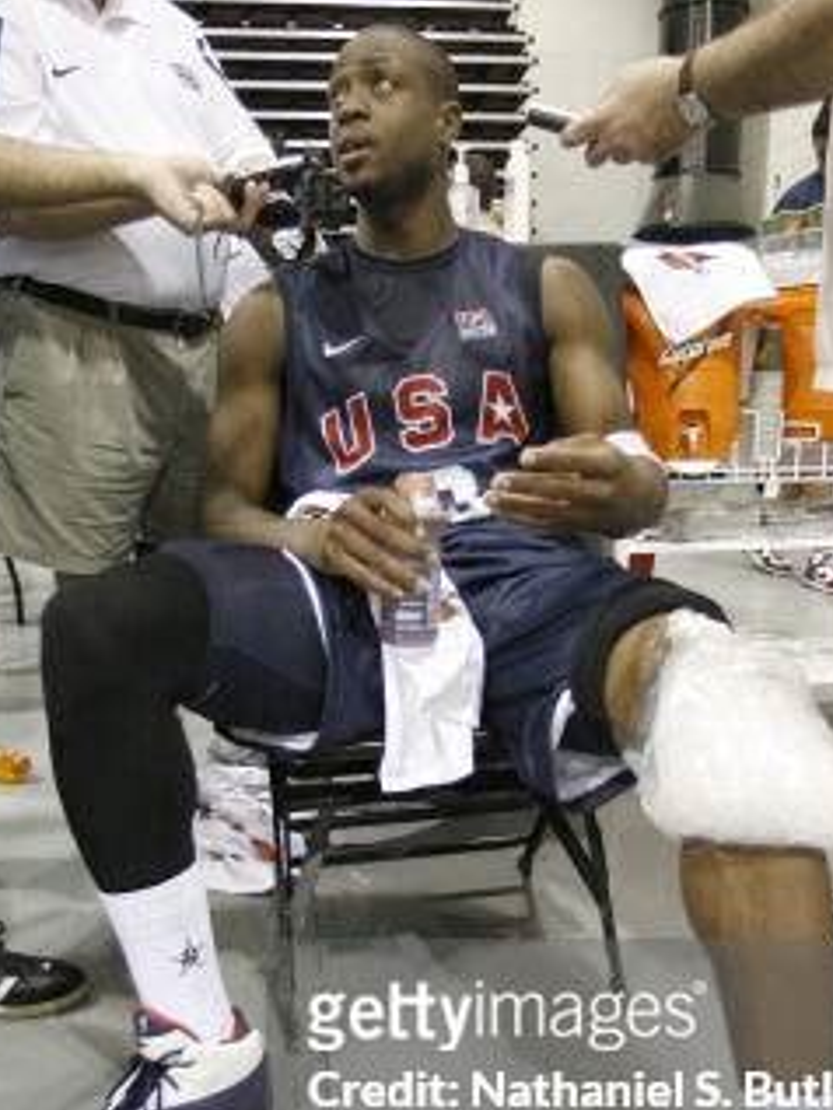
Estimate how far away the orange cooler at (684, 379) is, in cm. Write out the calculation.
Opposite edges: (627, 288), (727, 461)
Actual size ≈ 40.1 cm
Size in the image = √((727 - 627)² + (461 - 288)²) = 200 px
Focal length ≈ 1150 px
Depth = focal length × actual size / size in the image = 1150 × 40.1 / 200 = 230.6 cm
